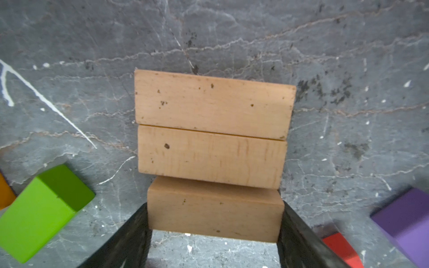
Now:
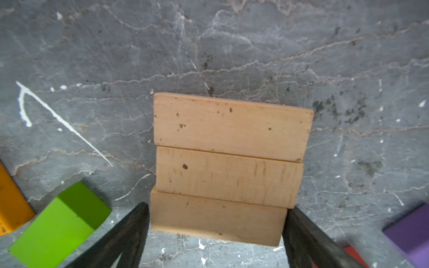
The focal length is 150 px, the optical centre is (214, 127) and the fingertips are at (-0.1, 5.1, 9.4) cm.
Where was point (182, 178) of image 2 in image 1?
[165, 158]
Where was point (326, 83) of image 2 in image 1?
[311, 62]
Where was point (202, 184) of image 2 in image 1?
[185, 165]
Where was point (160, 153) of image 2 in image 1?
[141, 133]
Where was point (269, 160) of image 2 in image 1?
[252, 138]
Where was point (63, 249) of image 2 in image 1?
[43, 234]
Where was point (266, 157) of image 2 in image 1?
[249, 135]
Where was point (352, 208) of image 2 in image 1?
[339, 192]
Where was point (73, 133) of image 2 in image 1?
[56, 113]
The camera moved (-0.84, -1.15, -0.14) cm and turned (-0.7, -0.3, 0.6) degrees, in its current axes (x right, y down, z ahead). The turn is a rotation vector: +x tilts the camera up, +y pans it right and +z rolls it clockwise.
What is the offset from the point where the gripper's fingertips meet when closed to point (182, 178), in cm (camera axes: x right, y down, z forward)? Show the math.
Match in image 1: (165, 158)
Lens distortion: small
Corrected for the turn = (165, 158) rotated by (0.7, 0.3, -0.6) degrees = (166, 157)
Parallax in y = 157 - 178 = -21 px
Pixels from centre = 157 - 127 = 30 px
Depth = (focal length · move down - pixels from centre · move ahead) / parallax = (150 · (-1.15) - 30 · (-0.14)) / (-21) = (-172.5 - (-4.2)) / (-21) = -168.3 / (-21) = 8.0 cm
Right of the camera = (x - centre x) · depth / focal length = (182 - 214) · 8.0 / 150 = -1.7 cm
Down from the camera = (y - centre y) · depth / focal length = (178 - 127) · 8.0 / 150 = 2.7 cm
From the fingertips = (right, down, depth) - fingertips = (-1.7, 2.7, 8.0) - (-0.1, 5.1, 9.4) = (-1.6, -2.4, -1.4) cm
If I closed now, would that point be between the fingertips? no
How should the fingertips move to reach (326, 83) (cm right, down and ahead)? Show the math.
Match in image 1: (311, 62)
Lens distortion: small
Corrected for the turn = (311, 62) rotated by (0.7, 0.3, -0.6) degrees = (312, 59)
Parallax in y = 59 - 83 = -24 px
Pixels from centre = 59 - 127 = -68 px
Depth = (focal length · move down - pixels from centre · move ahead) / parallax = (150 · (-1.15) - (-68) · (-0.14)) / (-24) = (-172.5 - 9.52) / (-24) = -182.02 / (-24) = 7.6 cm
Right of the camera = (x - centre x) · depth / focal length = (326 - 214) · 7.6 / 150 = 5.7 cm
Down from the camera = (y - centre y) · depth / focal length = (83 - 127) · 7.6 / 150 = -2.2 cm
From the fingertips = (right, down, depth) - fingertips = (5.7, -2.2, 7.6) - (-0.1, 5.1, 9.4) = (5.8, -7.3, -1.8) cm
If I closed now, would that point be between the fingertips? no
